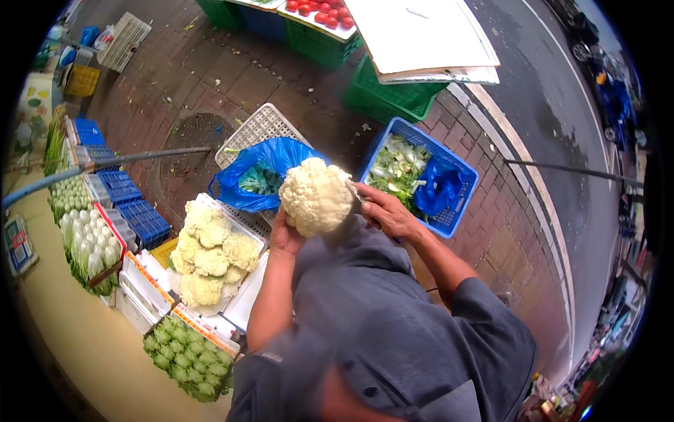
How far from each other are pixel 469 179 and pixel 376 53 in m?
0.860

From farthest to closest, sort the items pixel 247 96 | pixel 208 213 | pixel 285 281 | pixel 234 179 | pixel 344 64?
pixel 247 96
pixel 344 64
pixel 208 213
pixel 234 179
pixel 285 281

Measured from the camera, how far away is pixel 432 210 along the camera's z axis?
3.688 feet

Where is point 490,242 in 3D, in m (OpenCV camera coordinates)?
(1.325, 0.326, 1.424)

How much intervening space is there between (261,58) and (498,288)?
2744 millimetres

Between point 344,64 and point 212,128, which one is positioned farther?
point 212,128

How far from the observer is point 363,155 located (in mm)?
1324

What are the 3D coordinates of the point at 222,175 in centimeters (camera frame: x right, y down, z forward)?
(-41.8, -10.5, 74.1)

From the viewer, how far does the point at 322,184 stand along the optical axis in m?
0.389

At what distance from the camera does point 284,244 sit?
478mm

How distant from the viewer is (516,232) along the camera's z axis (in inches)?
55.22

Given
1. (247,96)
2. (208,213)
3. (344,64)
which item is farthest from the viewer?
(247,96)

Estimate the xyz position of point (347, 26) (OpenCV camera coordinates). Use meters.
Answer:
(0.077, -0.896, 0.819)

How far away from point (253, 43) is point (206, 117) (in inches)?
24.65

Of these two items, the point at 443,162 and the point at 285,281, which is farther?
the point at 443,162

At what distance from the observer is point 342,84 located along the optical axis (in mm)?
1211

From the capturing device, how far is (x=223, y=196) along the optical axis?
78.7cm

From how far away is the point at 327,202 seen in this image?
39.5cm

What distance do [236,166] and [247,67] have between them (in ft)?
3.034

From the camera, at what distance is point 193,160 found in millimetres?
1305

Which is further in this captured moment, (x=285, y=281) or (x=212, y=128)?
(x=212, y=128)

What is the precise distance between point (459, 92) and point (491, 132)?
413 mm

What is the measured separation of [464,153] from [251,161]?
4.625 ft
